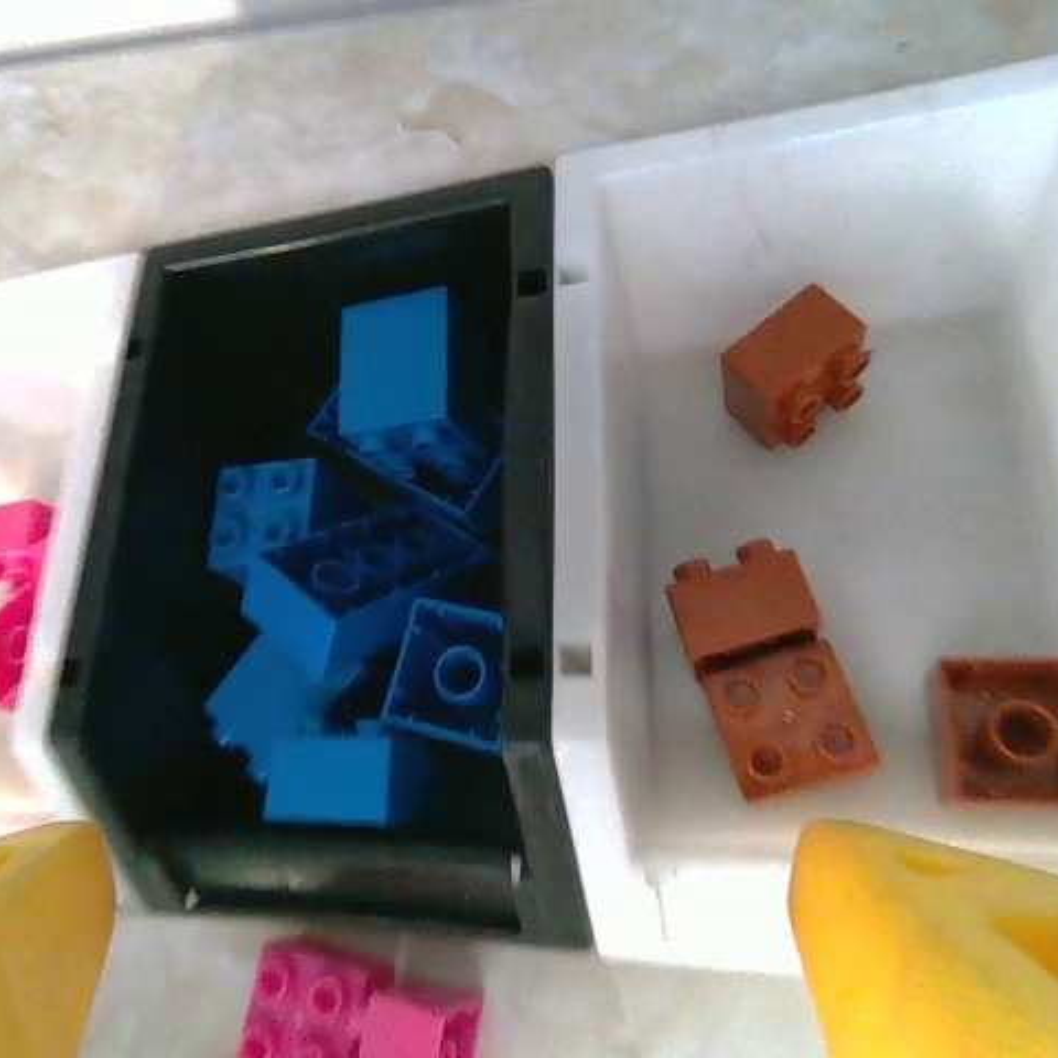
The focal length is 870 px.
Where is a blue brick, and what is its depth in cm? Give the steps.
Position in the image: (444, 693)
Edge pixels: (439, 737), (471, 609)
Size in the image = √((471 − 439)² + (737 − 609)²) = 132 px
Real size ≈ 3.2 cm
Depth = focal length × real size ÷ size in the image = 870 × 3.2 ÷ 132 = 21.1 cm
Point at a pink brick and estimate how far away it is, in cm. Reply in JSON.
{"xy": [411, 1023], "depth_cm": 19.9}
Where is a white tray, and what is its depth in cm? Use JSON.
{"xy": [968, 512], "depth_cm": 22.4}
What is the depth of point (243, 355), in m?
0.26
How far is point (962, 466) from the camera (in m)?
0.23
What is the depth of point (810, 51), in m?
0.29
